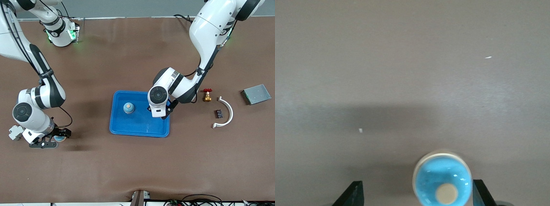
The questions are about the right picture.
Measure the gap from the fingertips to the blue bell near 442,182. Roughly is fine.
1 inch
